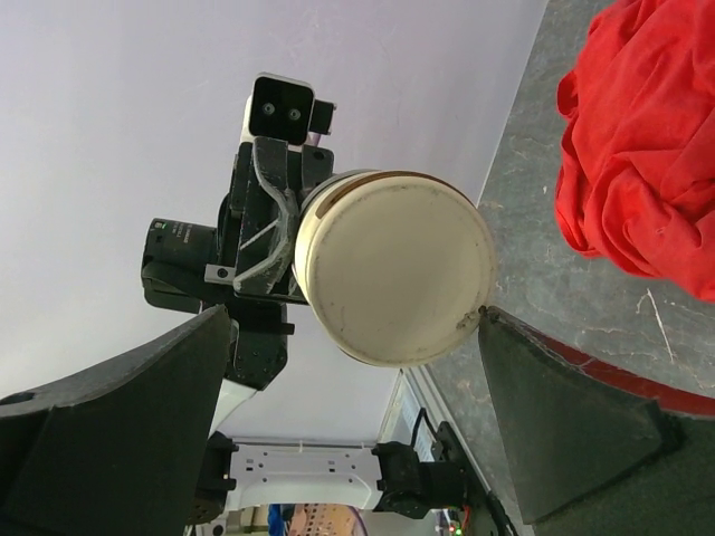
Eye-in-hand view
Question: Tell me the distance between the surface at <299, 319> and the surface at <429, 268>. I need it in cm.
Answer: It comes to 70.6 cm.

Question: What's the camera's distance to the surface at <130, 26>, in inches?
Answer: Approximately 22.9 in.

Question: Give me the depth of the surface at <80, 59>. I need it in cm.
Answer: The surface at <80, 59> sits about 58.4 cm away.

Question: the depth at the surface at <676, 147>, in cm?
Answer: Estimated at 35.5 cm.

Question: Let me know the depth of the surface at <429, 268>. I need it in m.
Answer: I'd estimate 0.143 m.

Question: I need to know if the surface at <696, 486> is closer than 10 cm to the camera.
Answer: Yes

